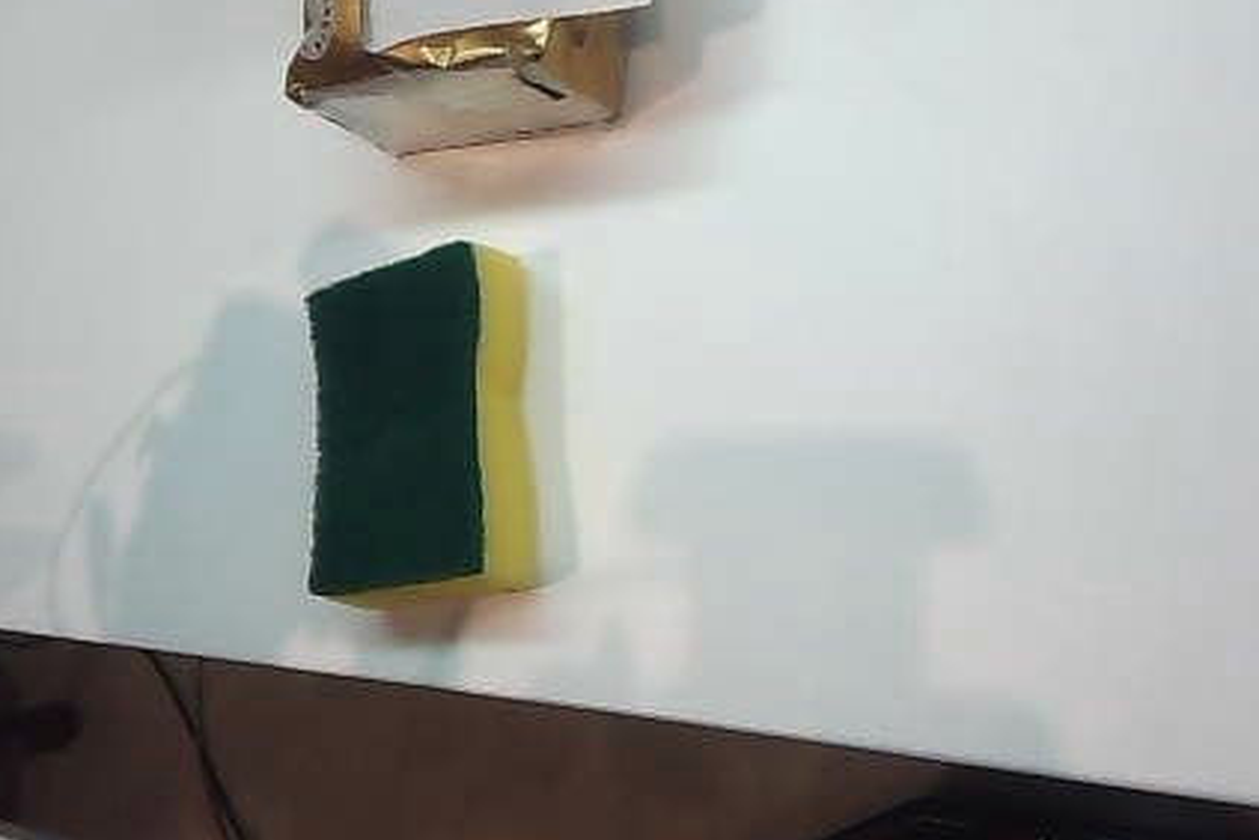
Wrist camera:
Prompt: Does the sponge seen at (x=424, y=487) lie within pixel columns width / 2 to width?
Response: no

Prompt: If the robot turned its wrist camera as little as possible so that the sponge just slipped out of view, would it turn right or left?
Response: right

